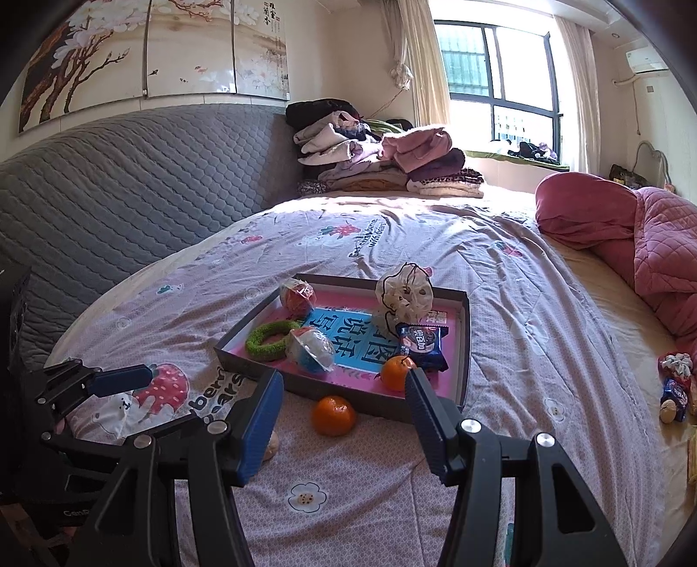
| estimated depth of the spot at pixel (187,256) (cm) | 71.5 |
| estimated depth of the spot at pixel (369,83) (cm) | 208.7 |
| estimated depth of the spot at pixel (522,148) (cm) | 207.6 |
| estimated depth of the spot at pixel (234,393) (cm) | 29.0 |
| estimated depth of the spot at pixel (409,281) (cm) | 37.2 |
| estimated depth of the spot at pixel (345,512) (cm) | 17.0 |
